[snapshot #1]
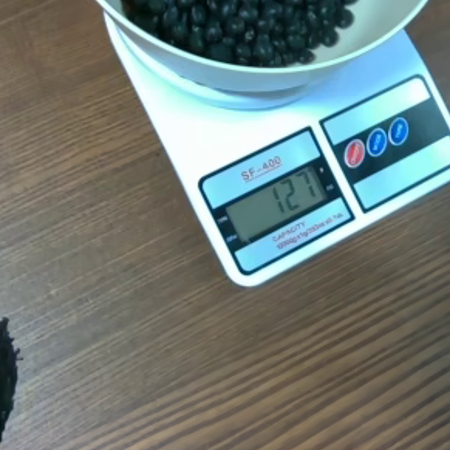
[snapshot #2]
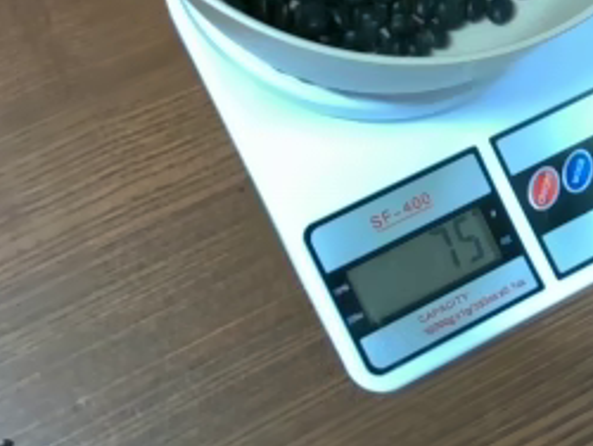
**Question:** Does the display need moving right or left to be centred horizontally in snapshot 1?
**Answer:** left

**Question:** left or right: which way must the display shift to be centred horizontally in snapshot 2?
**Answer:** left

